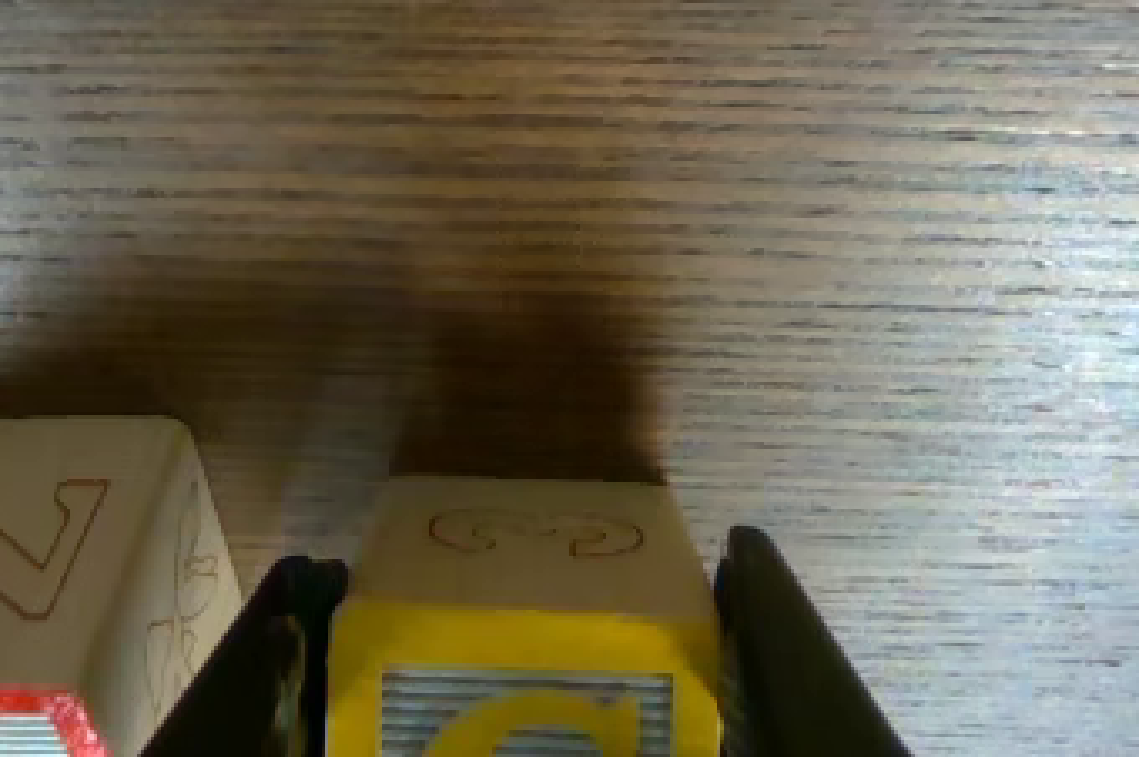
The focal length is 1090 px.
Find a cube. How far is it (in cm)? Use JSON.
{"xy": [1, 617], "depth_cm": 8.9}
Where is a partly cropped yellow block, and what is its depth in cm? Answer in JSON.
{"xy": [520, 715], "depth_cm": 8.3}
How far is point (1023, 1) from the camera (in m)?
0.081
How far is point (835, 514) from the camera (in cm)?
11.1
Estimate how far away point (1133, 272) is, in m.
0.093
